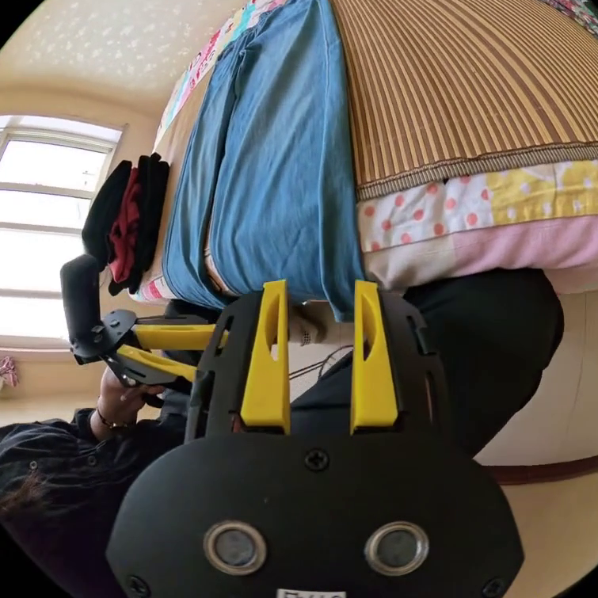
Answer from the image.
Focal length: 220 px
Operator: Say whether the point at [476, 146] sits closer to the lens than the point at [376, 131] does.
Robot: yes
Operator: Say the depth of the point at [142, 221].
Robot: around 25.4 inches
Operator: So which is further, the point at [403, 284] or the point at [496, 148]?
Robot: the point at [403, 284]
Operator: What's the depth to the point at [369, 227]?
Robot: around 7.2 inches
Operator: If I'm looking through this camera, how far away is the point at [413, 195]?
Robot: around 6.0 inches
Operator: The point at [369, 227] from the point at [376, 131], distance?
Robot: around 3.8 inches
